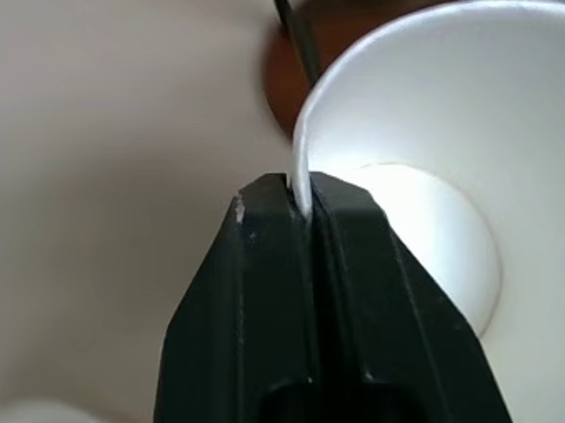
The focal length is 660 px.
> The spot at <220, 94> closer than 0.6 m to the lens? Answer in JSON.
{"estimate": true}
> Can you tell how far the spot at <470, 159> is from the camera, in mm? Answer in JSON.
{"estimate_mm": 143}
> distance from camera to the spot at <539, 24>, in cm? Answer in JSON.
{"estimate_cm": 9.2}
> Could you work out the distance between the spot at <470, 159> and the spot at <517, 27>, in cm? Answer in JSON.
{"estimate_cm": 5.1}
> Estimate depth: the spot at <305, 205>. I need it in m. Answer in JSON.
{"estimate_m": 0.082}
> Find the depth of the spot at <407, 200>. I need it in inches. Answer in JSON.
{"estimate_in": 6.0}
